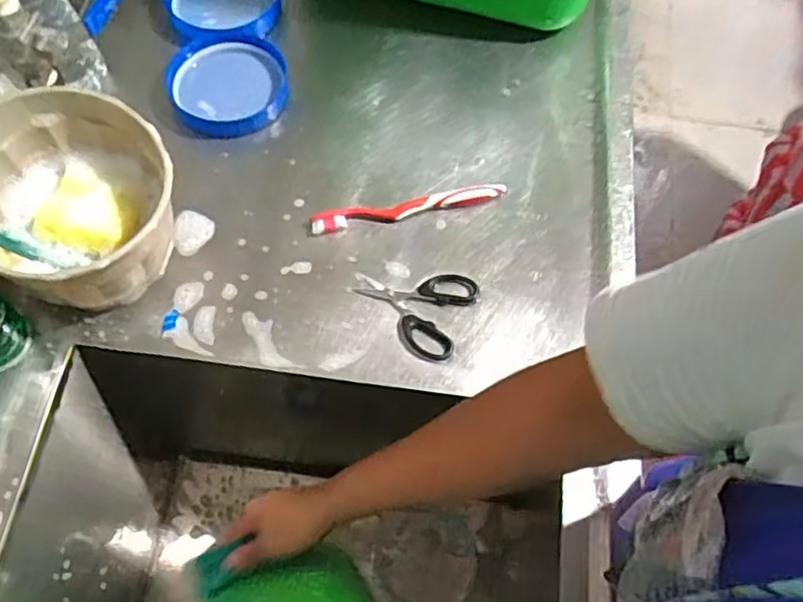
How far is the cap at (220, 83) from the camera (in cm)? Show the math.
Opposite edges: (164, 86), (290, 87)
True size across the line of sight ≈ 12.7 cm
Size in the image = √((290 - 164)² + (87 - 86)²) = 126 px
Focal length ≈ 680 px
Distance from the camera = focal length · true size / size in the image = 680 · 12.7 / 126 = 68.5 cm
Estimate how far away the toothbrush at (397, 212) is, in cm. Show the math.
Opposite edges: (308, 226), (506, 192)
True size across the line of sight ≈ 18.7 cm
Size in the image = √((506 - 308)² + (226 - 192)²) = 201 px
Distance from the camera = focal length · true size / size in the image = 680 · 18.7 / 201 = 63.3 cm
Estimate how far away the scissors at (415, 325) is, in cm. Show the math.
Opposite edges: (354, 292), (480, 292)
True size across the line of sight ≈ 11.1 cm
Size in the image = 480 - 354 = 126 px
Distance from the camera = focal length · true size / size in the image = 680 · 11.1 / 126 = 59.9 cm
